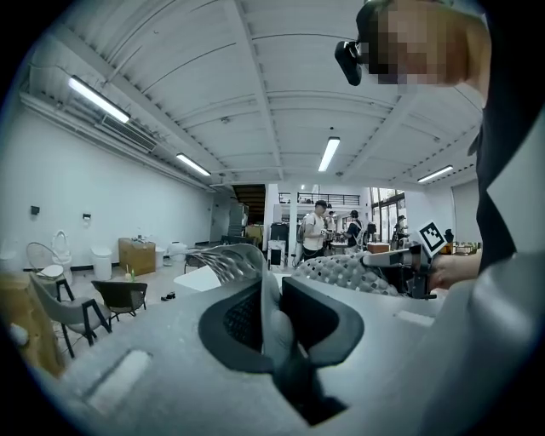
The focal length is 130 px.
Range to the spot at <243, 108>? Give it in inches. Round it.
Maybe 61 in.
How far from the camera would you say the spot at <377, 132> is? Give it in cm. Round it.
162 cm, roughly.
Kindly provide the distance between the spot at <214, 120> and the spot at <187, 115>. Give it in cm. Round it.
Looks like 46 cm.
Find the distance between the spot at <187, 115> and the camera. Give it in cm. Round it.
Estimated at 154 cm.
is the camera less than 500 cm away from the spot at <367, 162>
yes
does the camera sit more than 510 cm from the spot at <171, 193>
no
